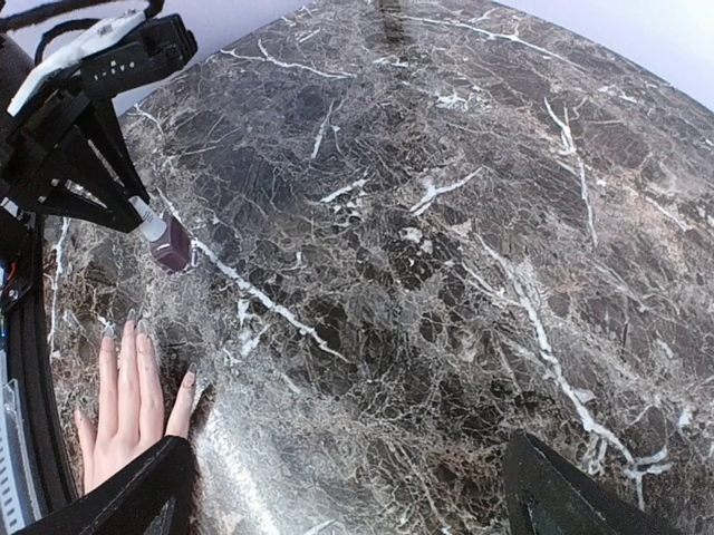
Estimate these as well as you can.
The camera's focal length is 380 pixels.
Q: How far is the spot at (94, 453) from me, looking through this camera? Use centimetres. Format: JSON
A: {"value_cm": 20.0}
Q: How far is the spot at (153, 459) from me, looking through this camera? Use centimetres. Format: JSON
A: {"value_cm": 7.9}
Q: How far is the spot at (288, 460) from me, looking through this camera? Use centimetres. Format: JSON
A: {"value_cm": 20.5}
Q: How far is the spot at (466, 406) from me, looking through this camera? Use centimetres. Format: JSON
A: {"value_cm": 19.9}
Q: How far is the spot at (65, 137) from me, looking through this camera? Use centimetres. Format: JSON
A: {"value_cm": 15.1}
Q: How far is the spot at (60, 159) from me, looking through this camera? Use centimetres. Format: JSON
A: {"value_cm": 15.0}
